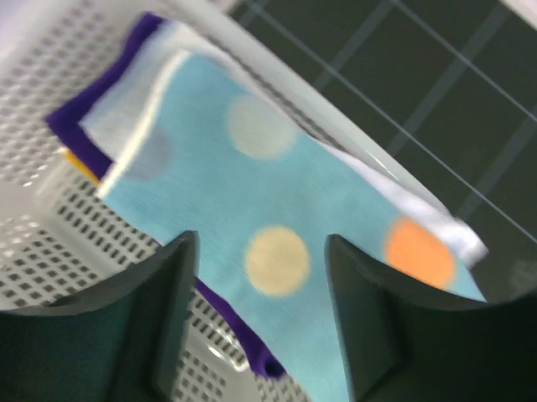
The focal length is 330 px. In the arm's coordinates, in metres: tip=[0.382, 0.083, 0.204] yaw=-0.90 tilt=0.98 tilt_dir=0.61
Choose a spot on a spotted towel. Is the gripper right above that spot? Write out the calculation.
Spotted towel: at (277, 226)
Where the gripper would land: (254, 241)
Offset right in the picture ≈ 0.014 m
Offset up in the picture ≈ 0.009 m
Picture right, in the arm's axes = (cos(yaw), sin(yaw)) = (cos(-0.90), sin(-0.90)) = (0.622, -0.783)
Picture up, in the arm's axes = (-sin(yaw), cos(yaw)) = (0.783, 0.622)
Move = offset right × picture right + offset up × picture up = 0.014 × (0.622, -0.783) + 0.009 × (0.783, 0.622) = (0.016, -0.005) m
Target = tip + move = (0.382, 0.083) + (0.016, -0.005) = (0.398, 0.078) m
Length of the move = √(0.016² + (-0.005)²) = 0.017 m
Lined up (within 0.02 m)? 0.017 < 0.02, so yes
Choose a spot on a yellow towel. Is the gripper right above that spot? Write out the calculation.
Yellow towel: at (80, 163)
Where the gripper would land: (254, 241)
Offset right in the picture ≈ -0.151 m
Offset up in the picture ≈ 0.067 m
Picture right, in the arm's axes = (cos(yaw), sin(yaw)) = (cos(-0.90), sin(-0.90)) = (0.622, -0.783)
Picture up, in the arm's axes = (-sin(yaw), cos(yaw)) = (0.783, 0.622)
Move = offset right × picture right + offset up × picture up = -0.151 × (0.622, -0.783) + 0.067 × (0.783, 0.622) = (-0.041, 0.160) m
Target = tip + move = (0.382, 0.083) + (-0.041, 0.160) = (0.341, 0.243) m
Length of the move = √((-0.041)² + 0.160²) = 0.165 m
Lined up (within 0.02 m)? 0.165 ≥ 0.02, so no
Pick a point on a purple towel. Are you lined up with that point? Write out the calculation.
Purple towel: at (67, 126)
Where the gripper would land: (254, 241)
Offset right in the picture ≈ -0.146 m
Offset up in the picture ≈ 0.090 m
Picture right, in the arm's axes = (cos(yaw), sin(yaw)) = (cos(-0.90), sin(-0.90)) = (0.622, -0.783)
Picture up, in the arm's axes = (-sin(yaw), cos(yaw)) = (0.783, 0.622)
Move = offset right × picture right + offset up × picture up = -0.146 × (0.622, -0.783) + 0.090 × (0.783, 0.622) = (-0.020, 0.170) m
Target = tip + move = (0.382, 0.083) + (-0.020, 0.170) = (0.362, 0.253) m
Length of the move = √((-0.020)² + 0.170²) = 0.171 m
Lined up (within 0.02 m)? 0.171 ≥ 0.02, so no
